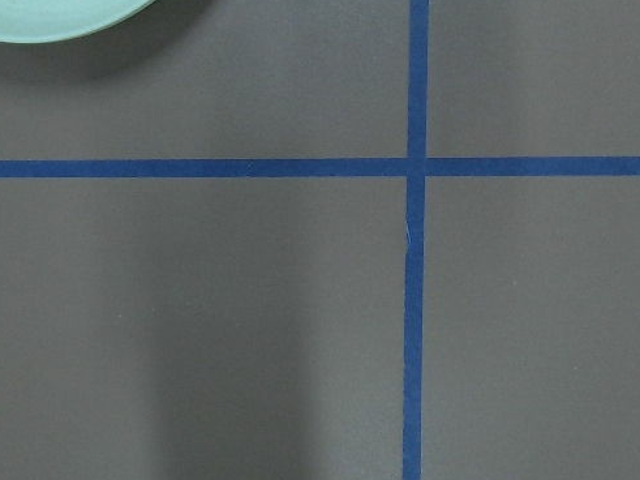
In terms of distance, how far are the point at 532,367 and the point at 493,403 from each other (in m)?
0.029

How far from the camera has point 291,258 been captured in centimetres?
33.9

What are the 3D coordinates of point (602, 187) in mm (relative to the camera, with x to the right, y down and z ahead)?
(152, -28, 329)

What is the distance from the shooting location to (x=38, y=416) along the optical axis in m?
0.350

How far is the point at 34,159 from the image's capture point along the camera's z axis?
34.5 cm

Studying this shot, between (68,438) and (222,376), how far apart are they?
0.331ft

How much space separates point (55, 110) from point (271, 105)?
0.126 meters

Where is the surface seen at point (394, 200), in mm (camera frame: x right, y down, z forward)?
(41, -22, 335)

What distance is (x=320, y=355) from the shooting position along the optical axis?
1.115ft

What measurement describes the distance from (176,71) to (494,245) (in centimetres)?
20.3

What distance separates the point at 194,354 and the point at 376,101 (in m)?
0.176

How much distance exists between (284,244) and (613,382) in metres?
0.195

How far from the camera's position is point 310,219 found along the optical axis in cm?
33.8

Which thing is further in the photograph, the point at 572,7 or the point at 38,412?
the point at 38,412

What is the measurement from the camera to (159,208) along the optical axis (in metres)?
0.342

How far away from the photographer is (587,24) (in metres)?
0.327

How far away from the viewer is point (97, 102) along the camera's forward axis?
342 millimetres

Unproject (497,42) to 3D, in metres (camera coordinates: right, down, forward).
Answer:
(0.095, -0.107, 0.330)

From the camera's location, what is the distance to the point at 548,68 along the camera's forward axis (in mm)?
329
